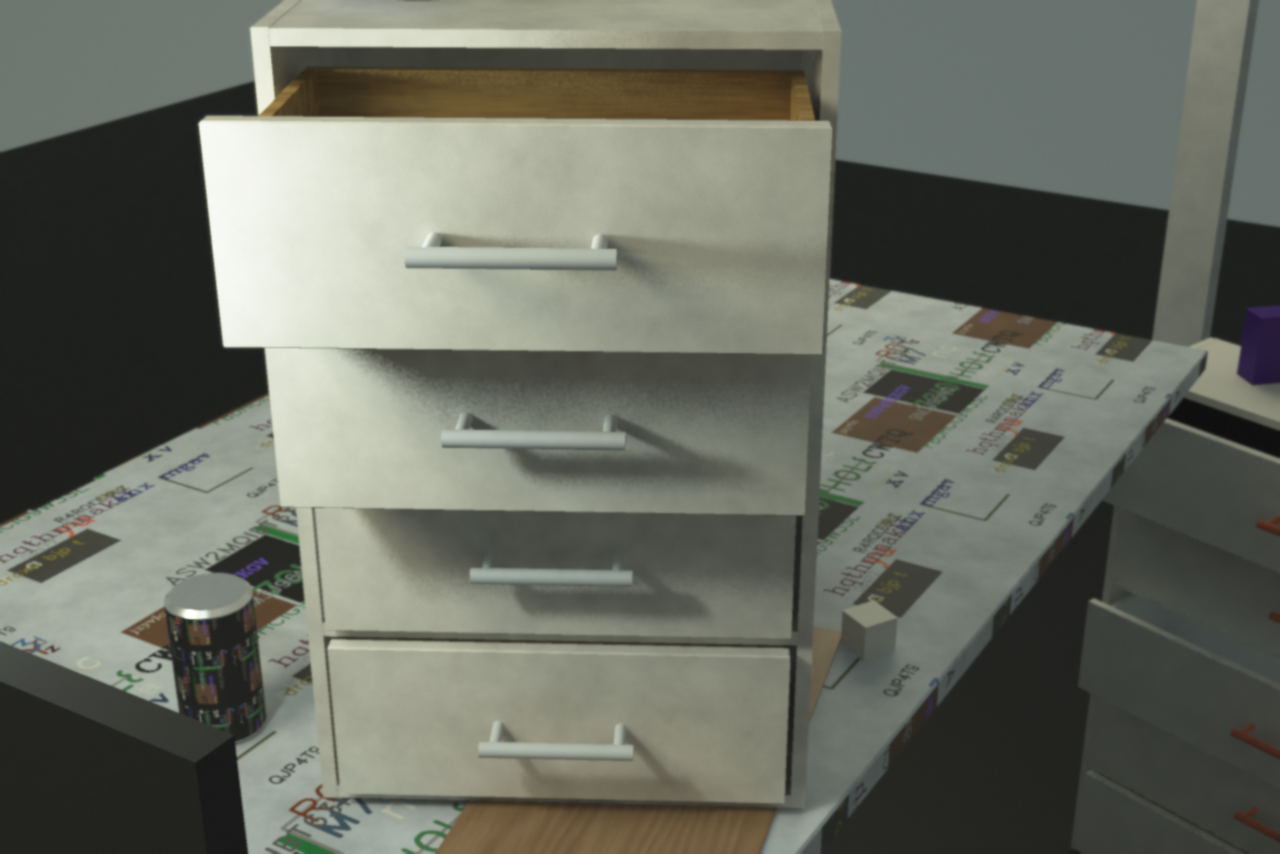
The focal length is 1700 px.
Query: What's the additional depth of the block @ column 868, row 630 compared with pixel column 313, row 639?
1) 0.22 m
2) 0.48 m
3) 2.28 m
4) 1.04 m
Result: 1) 0.22 m
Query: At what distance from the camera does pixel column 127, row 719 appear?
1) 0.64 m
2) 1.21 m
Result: 1) 0.64 m
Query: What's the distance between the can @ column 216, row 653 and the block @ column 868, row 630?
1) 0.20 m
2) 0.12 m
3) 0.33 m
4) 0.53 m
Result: 4) 0.53 m
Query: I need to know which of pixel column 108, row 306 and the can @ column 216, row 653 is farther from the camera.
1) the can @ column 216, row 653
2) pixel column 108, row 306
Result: 2) pixel column 108, row 306
